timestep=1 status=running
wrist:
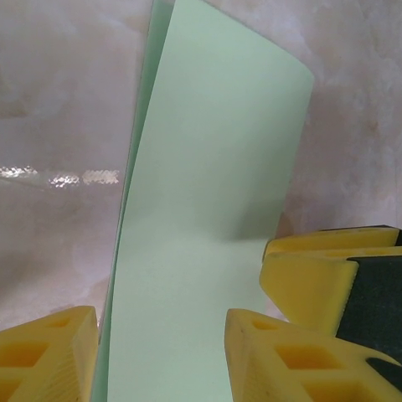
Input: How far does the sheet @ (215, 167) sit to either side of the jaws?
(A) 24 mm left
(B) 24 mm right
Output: (B) 24 mm right
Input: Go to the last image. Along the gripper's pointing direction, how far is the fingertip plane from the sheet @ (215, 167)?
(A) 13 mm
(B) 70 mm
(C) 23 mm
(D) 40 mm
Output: (B) 70 mm
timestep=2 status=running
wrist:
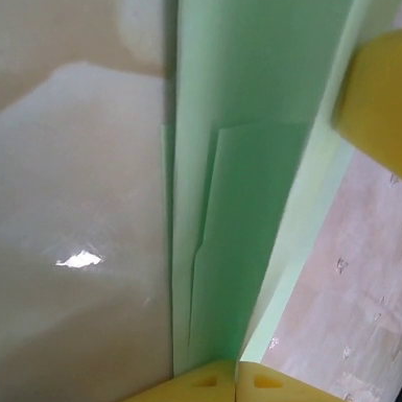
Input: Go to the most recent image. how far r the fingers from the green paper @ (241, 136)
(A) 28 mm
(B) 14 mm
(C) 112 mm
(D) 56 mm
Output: (D) 56 mm
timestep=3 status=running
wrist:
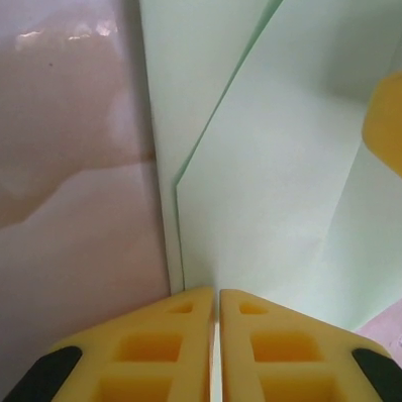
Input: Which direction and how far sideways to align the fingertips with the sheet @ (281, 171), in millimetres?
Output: 16 mm right
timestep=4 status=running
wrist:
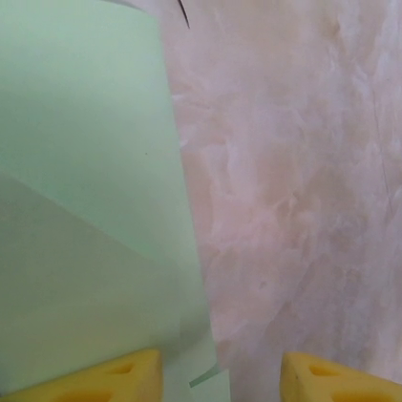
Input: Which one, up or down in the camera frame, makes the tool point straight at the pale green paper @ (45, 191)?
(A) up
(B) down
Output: (A) up
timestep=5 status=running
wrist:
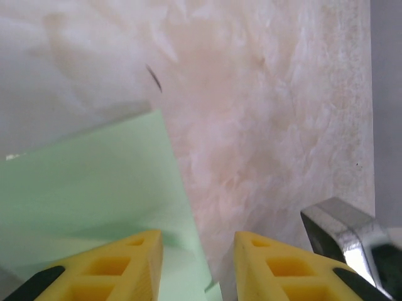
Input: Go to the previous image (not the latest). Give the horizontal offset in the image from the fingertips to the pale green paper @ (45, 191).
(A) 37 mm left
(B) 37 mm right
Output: (A) 37 mm left
